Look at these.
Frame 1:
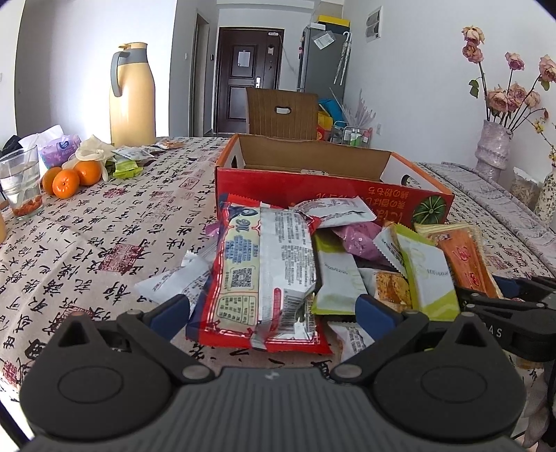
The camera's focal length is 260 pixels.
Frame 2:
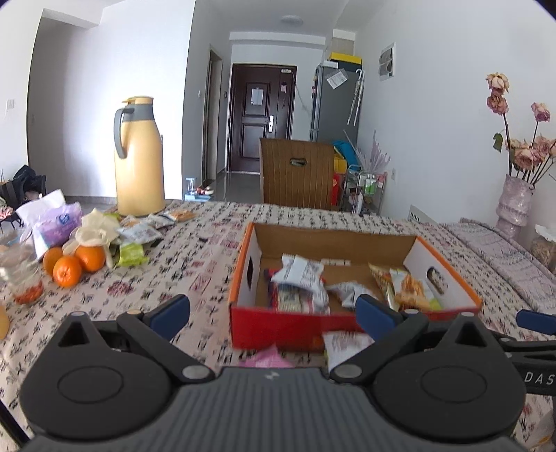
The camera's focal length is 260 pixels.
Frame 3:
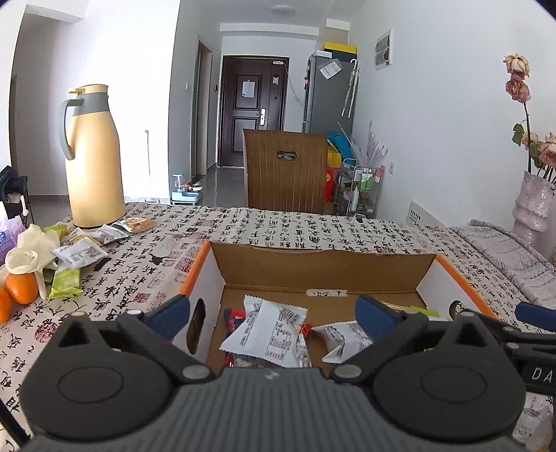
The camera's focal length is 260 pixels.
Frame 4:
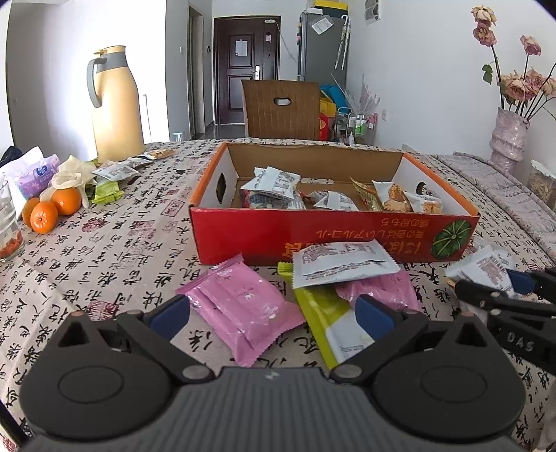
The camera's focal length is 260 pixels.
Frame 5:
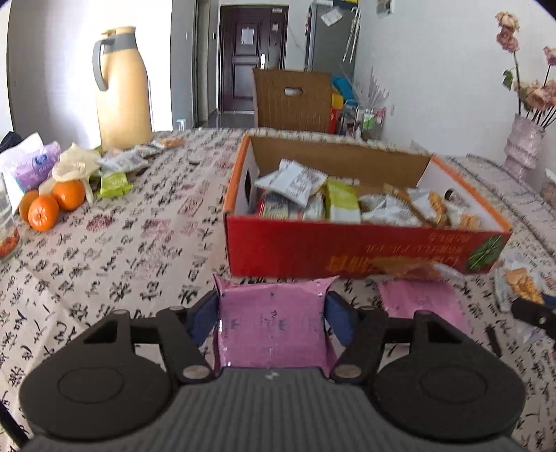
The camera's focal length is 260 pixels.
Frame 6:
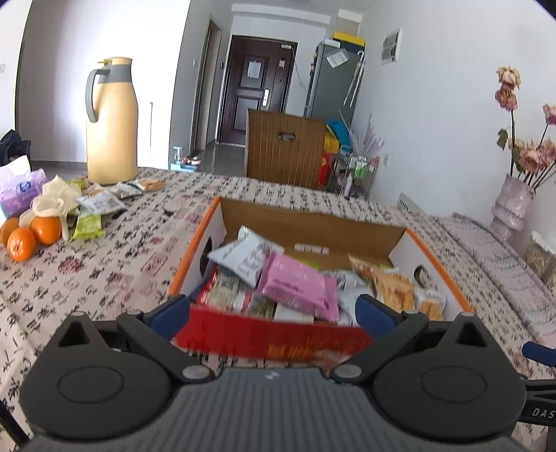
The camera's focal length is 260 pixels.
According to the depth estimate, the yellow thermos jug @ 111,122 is 46 centimetres from the camera.
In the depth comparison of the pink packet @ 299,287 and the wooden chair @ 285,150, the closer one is the pink packet.
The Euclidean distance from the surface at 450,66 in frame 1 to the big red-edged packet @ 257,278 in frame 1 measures 147 centimetres.
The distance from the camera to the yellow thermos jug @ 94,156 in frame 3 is 42 centimetres.
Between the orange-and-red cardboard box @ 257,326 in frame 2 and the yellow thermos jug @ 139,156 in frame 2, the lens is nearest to the orange-and-red cardboard box.
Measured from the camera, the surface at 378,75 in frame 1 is 179 centimetres away.
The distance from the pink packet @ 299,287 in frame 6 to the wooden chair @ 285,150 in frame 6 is 100 centimetres.
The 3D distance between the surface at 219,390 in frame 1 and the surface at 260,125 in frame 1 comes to 128 centimetres.
